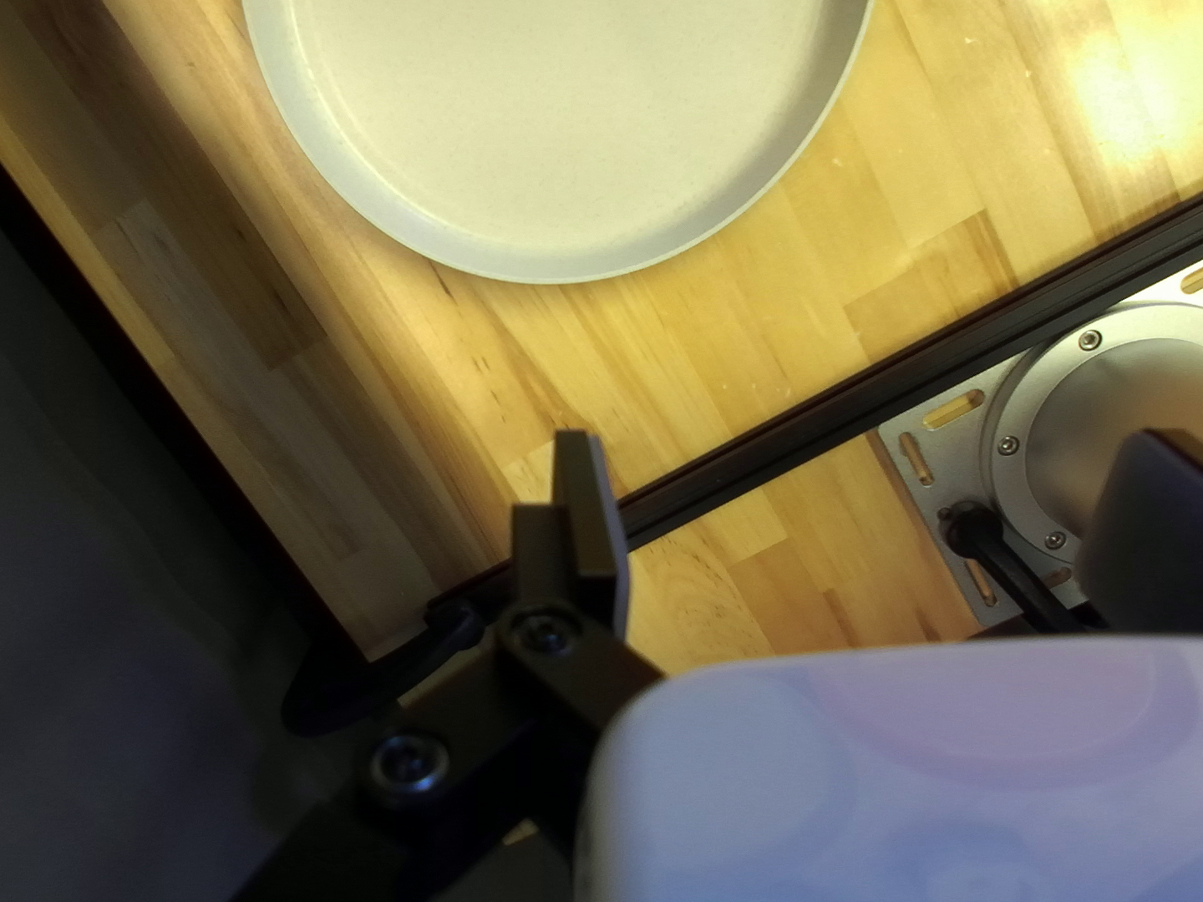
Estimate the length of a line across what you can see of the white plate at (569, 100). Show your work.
Actual span ≈ 21.3 cm
Edges: (298, 141), (808, 141)
Span in the image = 808 − 298 = 510 px
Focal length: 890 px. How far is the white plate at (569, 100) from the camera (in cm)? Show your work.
Depth = focal length × actual span / span in the image = 890 × 21.3 / 510 = 37.2 cm
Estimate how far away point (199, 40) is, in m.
0.38
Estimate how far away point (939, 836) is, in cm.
6.4
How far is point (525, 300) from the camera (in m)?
0.41
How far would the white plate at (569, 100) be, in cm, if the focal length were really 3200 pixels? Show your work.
Depth = focal length × actual span / span in the image = 3200 × 21.3 / 510 = 133.6 cm
